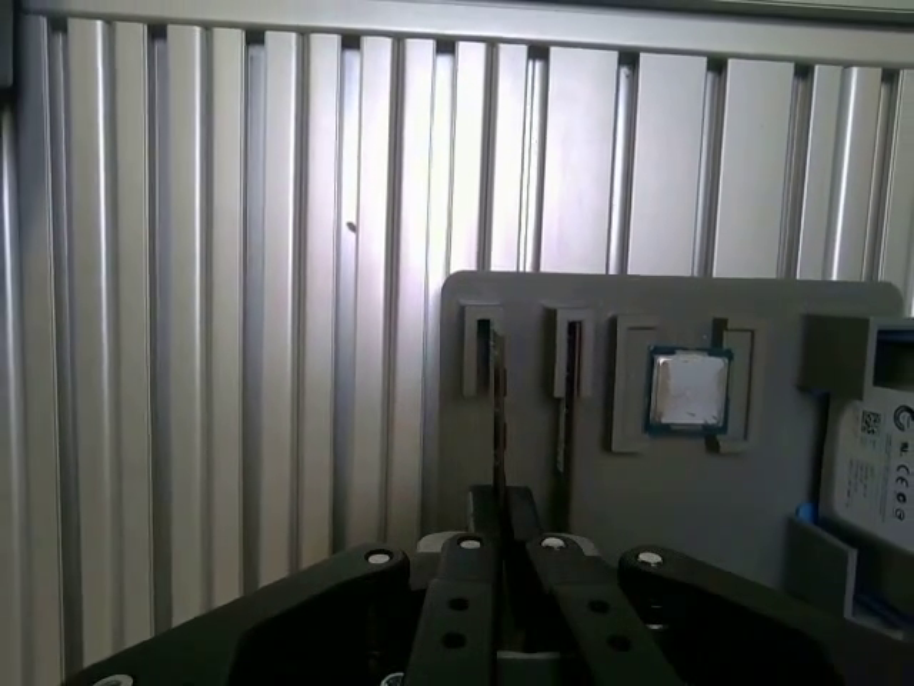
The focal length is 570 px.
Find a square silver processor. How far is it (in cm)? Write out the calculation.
Position in the image: (690, 378)
Endpoints: (687, 427), (691, 350)
Span in the image = sqrt((691 - 687)^2 + (427 - 350)^2) = 77 px
Actual span ≈ 3.2 cm
Depth = focal length * actual span / span in the image = 570 * 3.2 / 77 = 23.7 cm
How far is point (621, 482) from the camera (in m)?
0.248
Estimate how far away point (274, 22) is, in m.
0.233
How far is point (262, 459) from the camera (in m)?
0.250
